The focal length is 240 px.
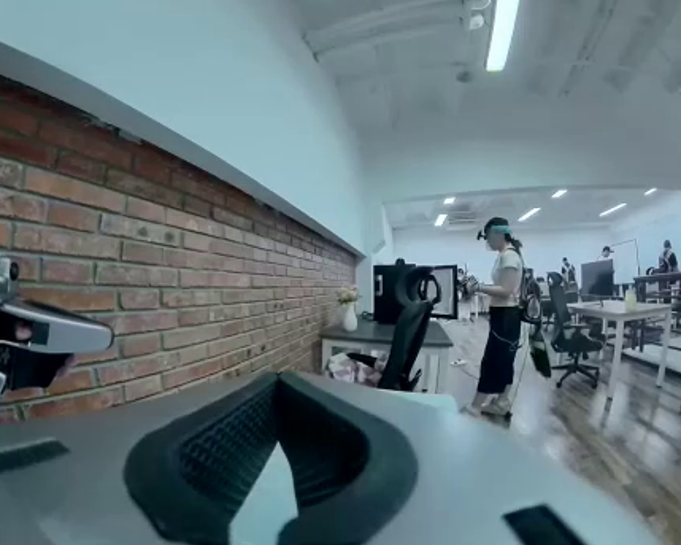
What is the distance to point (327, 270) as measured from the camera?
6.117 ft

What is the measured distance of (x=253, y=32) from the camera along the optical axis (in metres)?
0.669

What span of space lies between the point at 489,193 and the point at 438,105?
1196 mm

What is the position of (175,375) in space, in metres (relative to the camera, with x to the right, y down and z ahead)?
(-0.450, 0.306, 0.548)

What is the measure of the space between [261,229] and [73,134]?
76.5cm

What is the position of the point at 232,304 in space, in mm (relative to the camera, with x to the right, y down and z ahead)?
(-385, 121, 803)

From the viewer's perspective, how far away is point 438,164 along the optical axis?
2.713 m

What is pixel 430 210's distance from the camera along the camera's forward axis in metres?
5.402

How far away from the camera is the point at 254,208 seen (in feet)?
3.083

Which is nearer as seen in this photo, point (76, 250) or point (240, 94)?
point (76, 250)

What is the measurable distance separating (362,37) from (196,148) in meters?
1.619

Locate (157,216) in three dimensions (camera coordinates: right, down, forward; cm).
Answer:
(-47.4, -14.4, 49.9)

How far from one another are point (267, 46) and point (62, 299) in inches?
48.33

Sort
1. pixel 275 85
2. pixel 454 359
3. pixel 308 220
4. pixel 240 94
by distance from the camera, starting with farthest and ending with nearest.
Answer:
pixel 454 359, pixel 308 220, pixel 275 85, pixel 240 94

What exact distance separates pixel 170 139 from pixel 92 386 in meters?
0.610

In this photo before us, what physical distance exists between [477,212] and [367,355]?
5521 millimetres

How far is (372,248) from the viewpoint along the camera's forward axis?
2878mm

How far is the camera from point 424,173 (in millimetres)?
2762

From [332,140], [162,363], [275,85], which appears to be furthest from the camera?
[332,140]

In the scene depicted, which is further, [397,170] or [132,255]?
[397,170]

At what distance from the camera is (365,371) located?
1.256m

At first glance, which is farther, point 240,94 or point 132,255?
point 240,94

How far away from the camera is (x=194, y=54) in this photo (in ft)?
1.369
